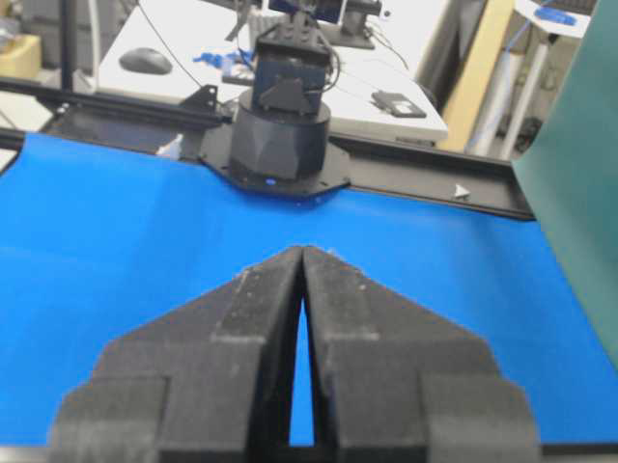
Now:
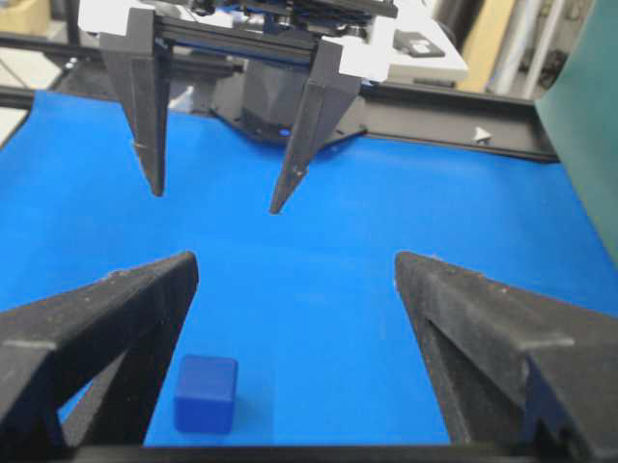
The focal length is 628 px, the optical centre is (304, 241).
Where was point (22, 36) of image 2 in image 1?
[15, 80]
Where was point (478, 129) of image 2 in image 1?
[457, 187]
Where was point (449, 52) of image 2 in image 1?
[430, 114]
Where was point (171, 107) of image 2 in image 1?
[160, 153]
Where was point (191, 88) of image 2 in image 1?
[181, 136]
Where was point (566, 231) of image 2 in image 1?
[541, 287]
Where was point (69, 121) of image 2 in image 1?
[58, 162]
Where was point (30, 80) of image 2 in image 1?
[20, 122]
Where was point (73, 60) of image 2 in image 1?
[66, 105]
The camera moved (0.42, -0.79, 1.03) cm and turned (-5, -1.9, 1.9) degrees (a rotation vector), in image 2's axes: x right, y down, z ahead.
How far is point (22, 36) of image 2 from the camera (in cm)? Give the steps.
In image 1: (15, 80)
Lens distortion: small
With the camera's turn undone = (15, 80) rotated by (5, 1.9, -1.9) degrees = (27, 33)
Shift in x = 27 − 22 = 5 px, too small to triangulate
Depth by eye ≈ 84.9 cm
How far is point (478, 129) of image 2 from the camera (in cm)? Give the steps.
In image 1: (457, 187)
Lens distortion: small
With the camera's turn undone = (457, 187) rotated by (5, 1.9, -1.9) degrees = (478, 125)
Shift in y = 125 − 129 = -4 px, too small to triangulate
Depth by eye ≈ 83.8 cm
